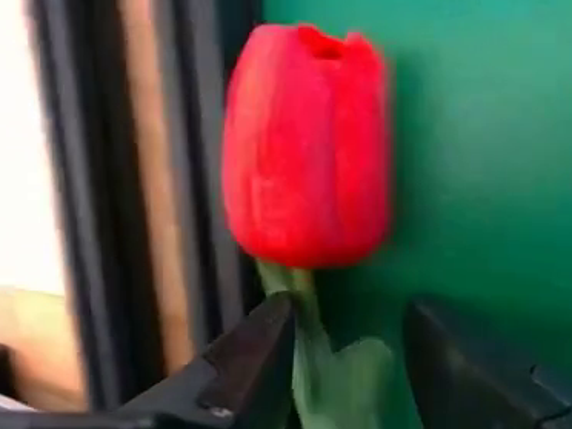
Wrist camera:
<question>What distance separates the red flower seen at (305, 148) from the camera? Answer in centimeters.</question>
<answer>9.4cm</answer>
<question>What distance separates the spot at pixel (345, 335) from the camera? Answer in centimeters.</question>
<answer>12.5cm</answer>
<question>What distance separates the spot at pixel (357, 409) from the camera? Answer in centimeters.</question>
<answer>12.0cm</answer>
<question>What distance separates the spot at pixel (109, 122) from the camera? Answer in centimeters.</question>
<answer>15.7cm</answer>
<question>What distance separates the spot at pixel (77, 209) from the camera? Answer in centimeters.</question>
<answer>16.1cm</answer>
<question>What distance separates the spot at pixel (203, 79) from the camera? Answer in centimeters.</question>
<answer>12.3cm</answer>
